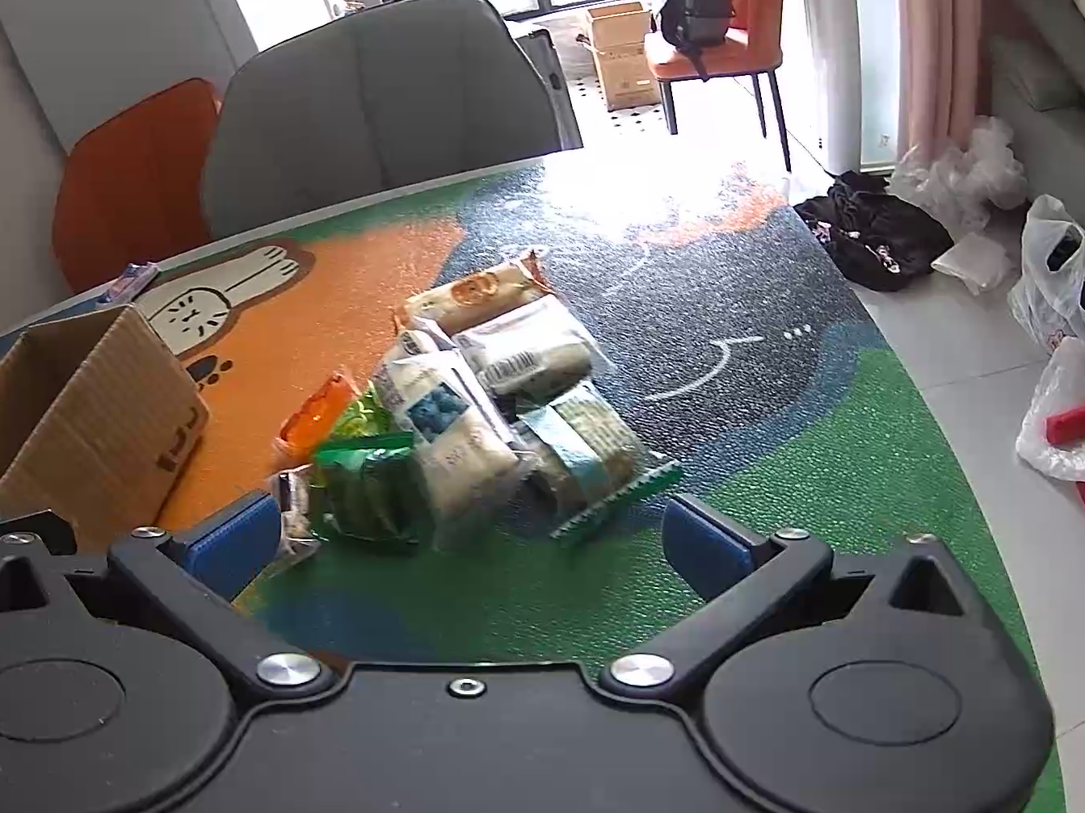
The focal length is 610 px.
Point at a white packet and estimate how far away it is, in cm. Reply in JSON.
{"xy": [536, 349], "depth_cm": 31.0}
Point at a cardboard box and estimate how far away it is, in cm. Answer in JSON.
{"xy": [83, 425], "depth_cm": 27.9}
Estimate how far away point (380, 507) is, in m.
0.268
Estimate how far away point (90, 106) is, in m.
0.963
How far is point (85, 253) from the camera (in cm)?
96.2
